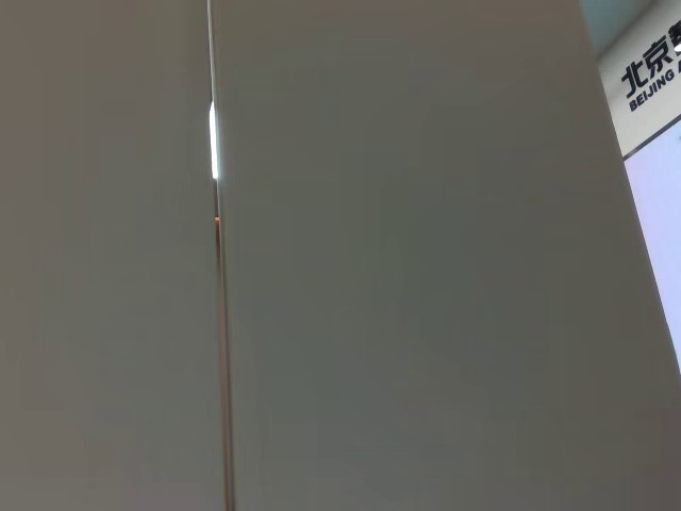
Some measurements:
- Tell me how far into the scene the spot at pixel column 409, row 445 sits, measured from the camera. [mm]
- 511 mm
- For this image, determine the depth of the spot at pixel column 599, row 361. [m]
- 0.588 m
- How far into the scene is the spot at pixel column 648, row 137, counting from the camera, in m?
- 7.564 m
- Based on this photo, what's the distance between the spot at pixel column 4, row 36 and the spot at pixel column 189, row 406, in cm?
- 32.8 cm
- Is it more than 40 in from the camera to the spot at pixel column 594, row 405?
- no
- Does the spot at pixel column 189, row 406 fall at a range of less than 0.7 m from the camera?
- yes
